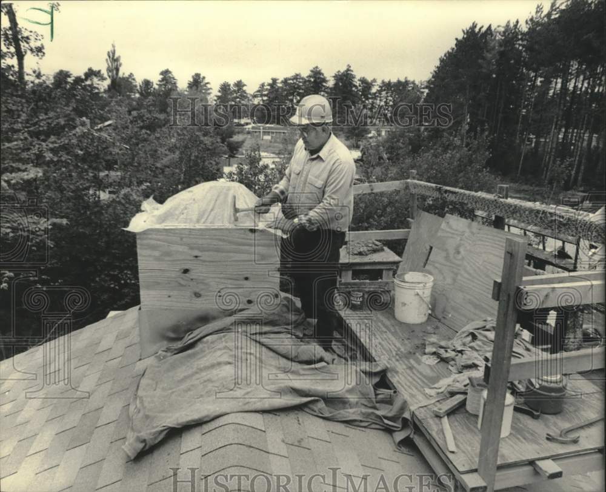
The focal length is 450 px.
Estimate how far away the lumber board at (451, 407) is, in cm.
296.7
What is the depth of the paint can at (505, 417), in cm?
266.6
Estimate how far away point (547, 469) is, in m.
2.47
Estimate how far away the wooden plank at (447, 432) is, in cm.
269.9
